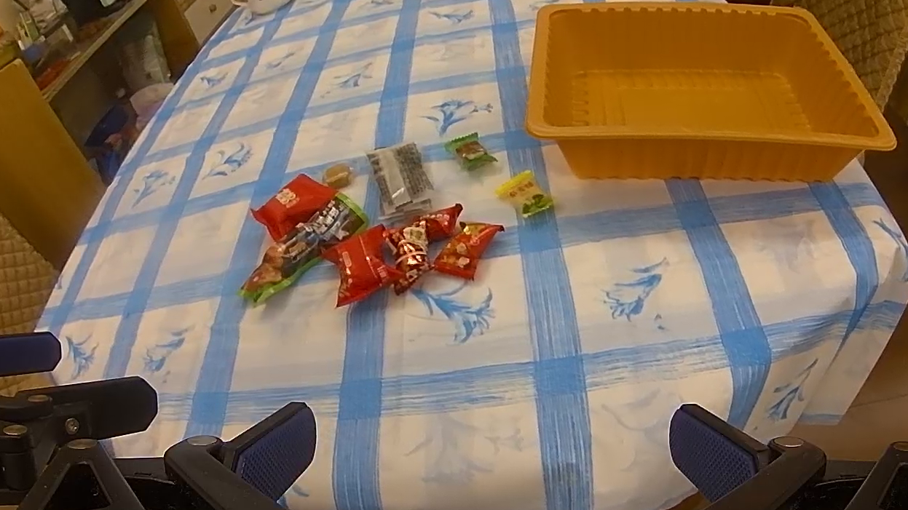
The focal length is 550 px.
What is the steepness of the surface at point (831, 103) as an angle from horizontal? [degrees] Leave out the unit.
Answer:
75
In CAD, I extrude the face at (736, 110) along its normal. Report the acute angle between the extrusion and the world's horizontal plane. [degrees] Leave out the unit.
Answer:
90
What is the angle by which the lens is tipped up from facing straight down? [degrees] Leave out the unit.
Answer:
42
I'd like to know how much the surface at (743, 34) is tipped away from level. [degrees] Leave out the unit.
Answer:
76
